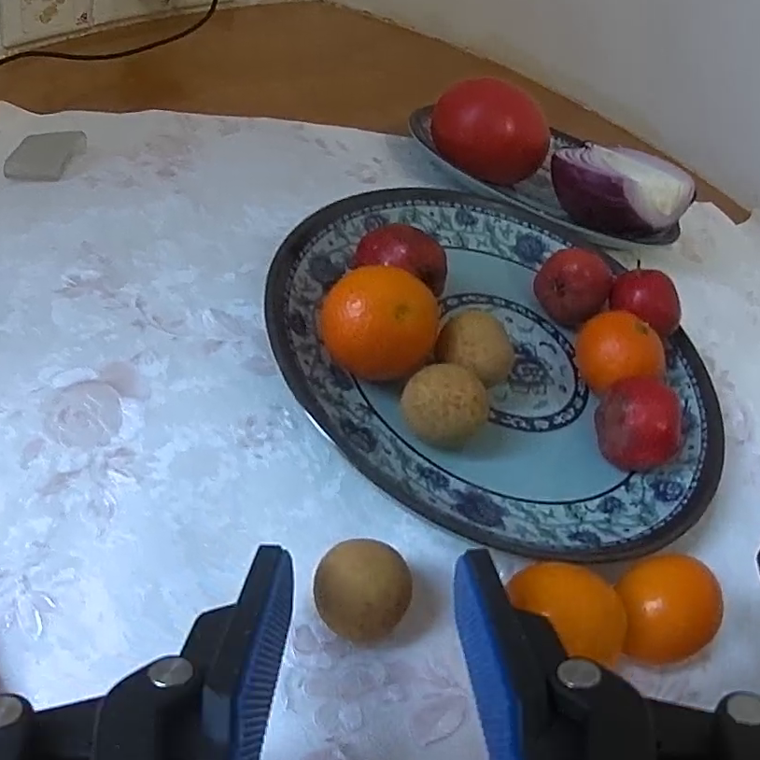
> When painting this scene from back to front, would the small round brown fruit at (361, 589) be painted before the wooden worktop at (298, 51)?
No
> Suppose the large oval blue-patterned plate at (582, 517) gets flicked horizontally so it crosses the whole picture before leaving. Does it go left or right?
Left
